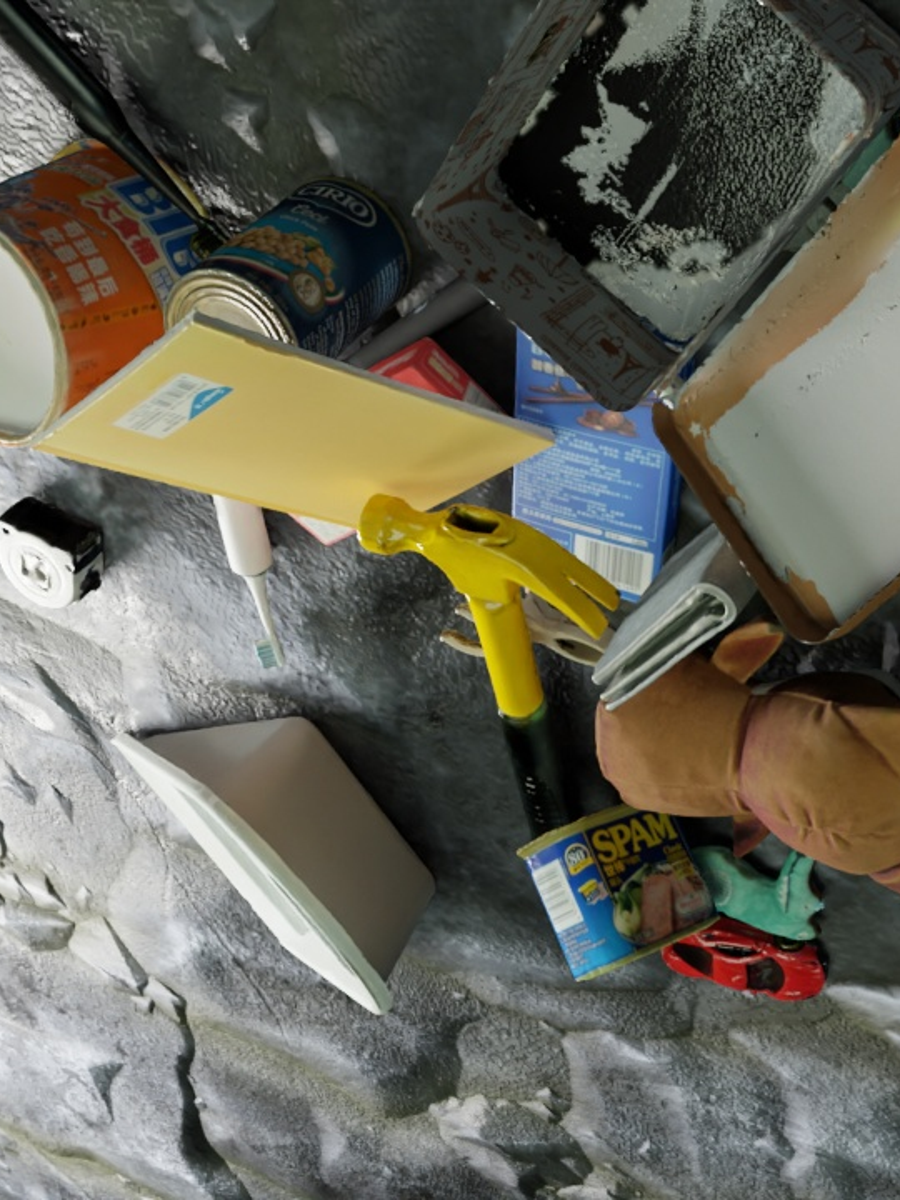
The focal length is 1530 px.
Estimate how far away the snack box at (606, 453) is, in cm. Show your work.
Endpoints: (519, 332), (637, 600)
True size ~ 14.8 cm
Apparent size = sqrt((637 - 519)**2 + (600 - 332)**2) = 293 px
Depth = focal length * true size / apparent size = 1530 * 14.8 / 293 = 77.3 cm
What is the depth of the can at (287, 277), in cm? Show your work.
Endpoints: (169, 328), (352, 181)
True size ~ 11.3 cm
Apparent size = sqrt((352 - 169)**2 + (328 - 181)**2) = 235 px
Depth = focal length * true size / apparent size = 1530 * 11.3 / 235 = 73.6 cm
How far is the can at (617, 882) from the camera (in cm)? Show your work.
Endpoints: (546, 916), (691, 851)
True size ~ 9.2 cm
Apparent size = sqrt((691 - 546)**2 + (916 - 851)**2) = 159 px
Depth = focal length * true size / apparent size = 1530 * 9.2 / 159 = 88.5 cm
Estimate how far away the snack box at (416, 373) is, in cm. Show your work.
Endpoints: (294, 520), (467, 374)
True size ~ 12.1 cm
Apparent size = sqrt((467 - 294)**2 + (520 - 374)**2) = 226 px
Depth = focal length * true size / apparent size = 1530 * 12.1 / 226 = 81.9 cm
